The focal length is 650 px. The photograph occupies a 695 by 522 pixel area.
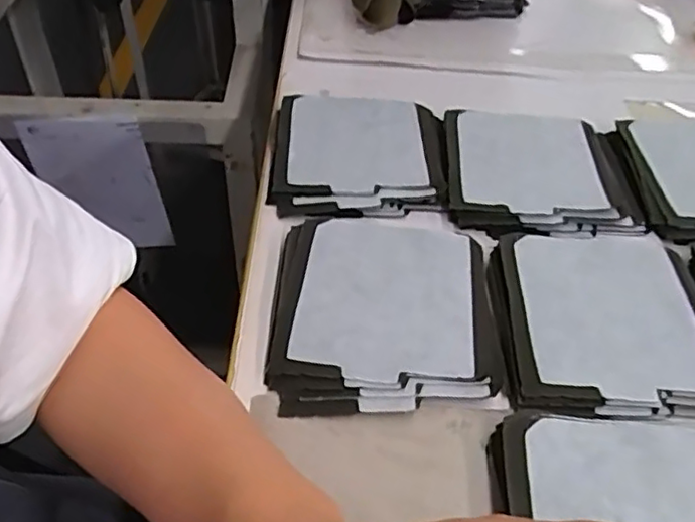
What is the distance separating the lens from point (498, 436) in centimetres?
35.0

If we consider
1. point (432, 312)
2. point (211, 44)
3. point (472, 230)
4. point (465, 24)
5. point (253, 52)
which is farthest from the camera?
point (211, 44)

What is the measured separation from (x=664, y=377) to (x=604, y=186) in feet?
0.556

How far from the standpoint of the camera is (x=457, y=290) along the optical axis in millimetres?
420

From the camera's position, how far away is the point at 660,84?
63.6 centimetres

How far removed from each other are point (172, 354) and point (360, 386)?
104 millimetres

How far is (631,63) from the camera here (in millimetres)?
674

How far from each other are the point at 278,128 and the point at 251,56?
37.4cm

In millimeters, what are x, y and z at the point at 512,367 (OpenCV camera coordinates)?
(96, 62, 376)

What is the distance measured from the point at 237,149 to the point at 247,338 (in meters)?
0.435

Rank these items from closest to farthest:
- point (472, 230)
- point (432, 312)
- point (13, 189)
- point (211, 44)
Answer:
point (13, 189), point (432, 312), point (472, 230), point (211, 44)

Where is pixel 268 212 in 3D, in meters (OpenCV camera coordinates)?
(-0.058, -0.036, 0.471)

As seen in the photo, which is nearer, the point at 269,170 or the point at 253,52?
the point at 269,170

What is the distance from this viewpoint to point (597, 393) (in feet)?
1.189

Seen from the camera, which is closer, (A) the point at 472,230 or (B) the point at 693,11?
(A) the point at 472,230

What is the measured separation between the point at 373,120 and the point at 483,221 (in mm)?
137

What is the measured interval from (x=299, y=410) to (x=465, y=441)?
0.302ft

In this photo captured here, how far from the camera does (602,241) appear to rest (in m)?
0.463

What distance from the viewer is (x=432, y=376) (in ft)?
1.200

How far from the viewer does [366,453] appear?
0.343 m

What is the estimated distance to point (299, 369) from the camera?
1.209ft

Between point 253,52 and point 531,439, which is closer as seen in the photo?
point 531,439

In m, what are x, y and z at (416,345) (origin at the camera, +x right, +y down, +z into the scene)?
(0.041, 0.050, 0.381)
